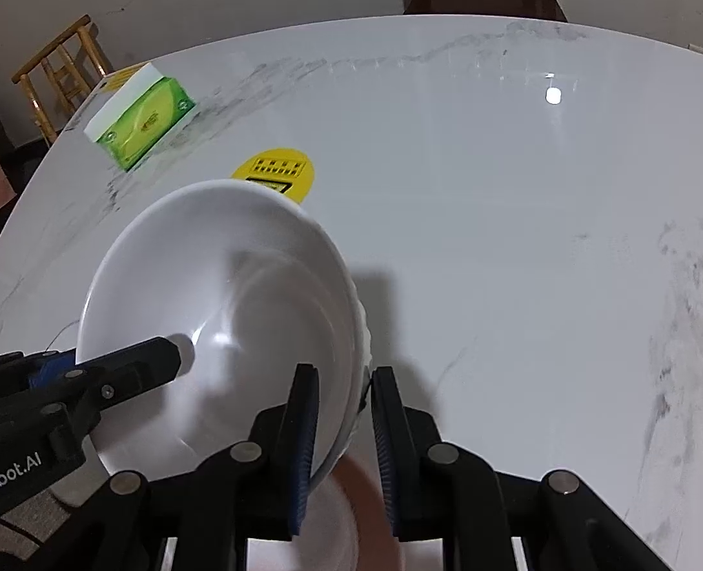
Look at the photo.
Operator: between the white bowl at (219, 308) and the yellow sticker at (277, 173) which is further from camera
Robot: The yellow sticker.
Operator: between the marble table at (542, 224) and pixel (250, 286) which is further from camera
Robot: The marble table at (542, 224).
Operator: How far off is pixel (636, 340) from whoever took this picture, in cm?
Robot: 22.5cm.
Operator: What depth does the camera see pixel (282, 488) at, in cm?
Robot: 7.1cm.
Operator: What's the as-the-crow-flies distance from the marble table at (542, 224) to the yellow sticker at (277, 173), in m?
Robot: 0.249m.
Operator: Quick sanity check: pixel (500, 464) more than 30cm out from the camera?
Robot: No.
